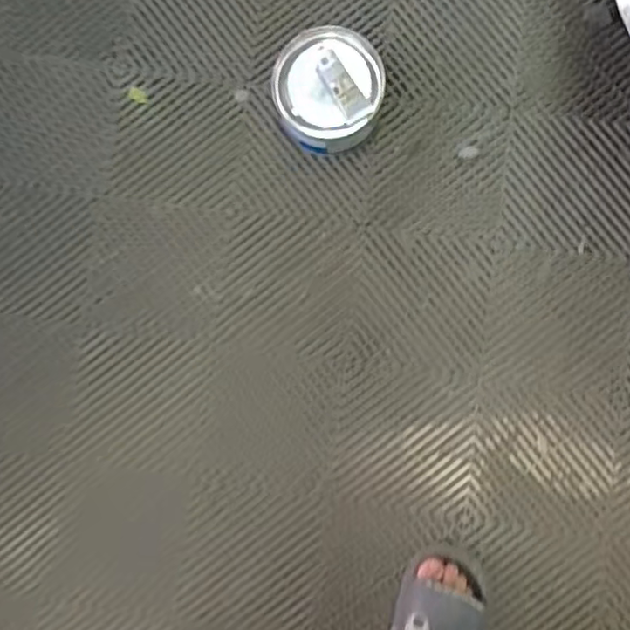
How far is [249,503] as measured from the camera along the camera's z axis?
3.061 ft

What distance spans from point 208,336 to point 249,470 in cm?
21.1

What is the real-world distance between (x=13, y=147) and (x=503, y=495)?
0.85m

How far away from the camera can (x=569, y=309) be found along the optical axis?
0.92m

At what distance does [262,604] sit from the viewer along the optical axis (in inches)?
36.69

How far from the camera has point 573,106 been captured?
3.024ft

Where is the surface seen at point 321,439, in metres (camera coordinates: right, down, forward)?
(0.010, 0.185, 0.922)

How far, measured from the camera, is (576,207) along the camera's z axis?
920 millimetres

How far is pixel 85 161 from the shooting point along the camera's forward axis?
0.87m

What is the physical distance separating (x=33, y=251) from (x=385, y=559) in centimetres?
66.7

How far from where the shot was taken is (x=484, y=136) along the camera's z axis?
2.992 feet

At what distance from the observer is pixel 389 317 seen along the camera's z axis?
3.006 ft

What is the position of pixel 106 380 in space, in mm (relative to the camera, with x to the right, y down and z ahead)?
(-300, 94, 894)

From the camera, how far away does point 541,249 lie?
91.5 centimetres

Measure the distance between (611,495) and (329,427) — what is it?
1.381 feet

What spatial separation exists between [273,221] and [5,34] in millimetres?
438

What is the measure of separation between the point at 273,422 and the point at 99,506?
307 millimetres

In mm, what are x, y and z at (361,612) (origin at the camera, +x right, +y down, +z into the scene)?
(69, 440, 916)
